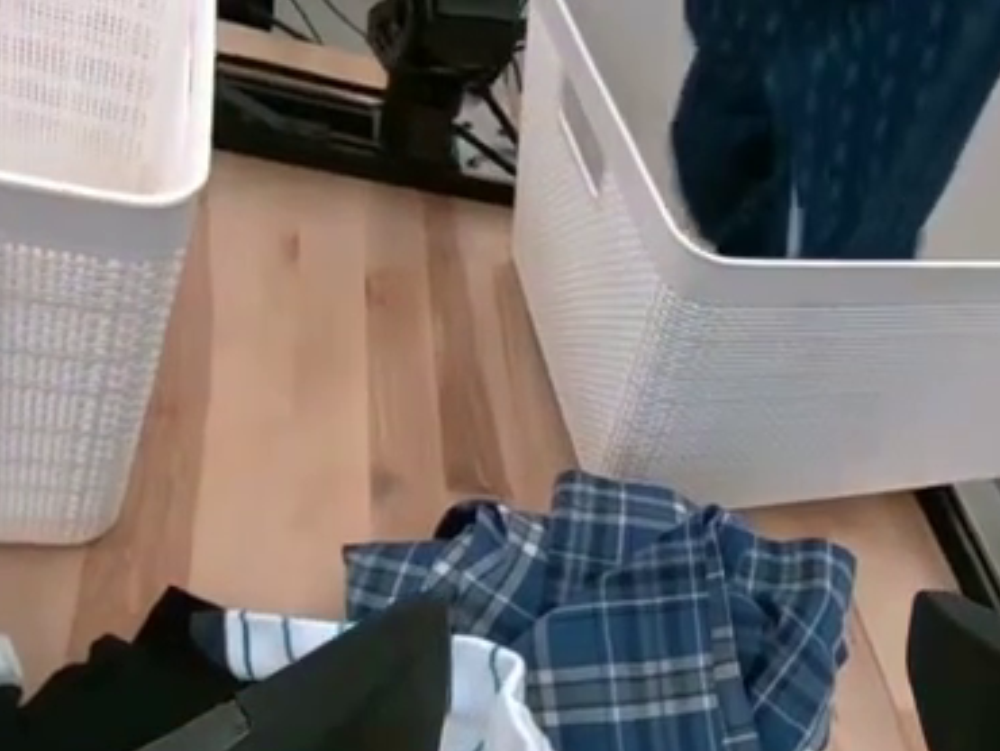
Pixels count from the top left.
From where the fingers are now, what move reaches the cloth seen at [841, 76]? Give all three directions. -> Right by 10.4 centimeters / up by 8.9 centimeters / forward by 34.3 centimeters.
I want to know the distance between the gripper fingertips and the plaid shirt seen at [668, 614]. -> 25.4 centimeters.
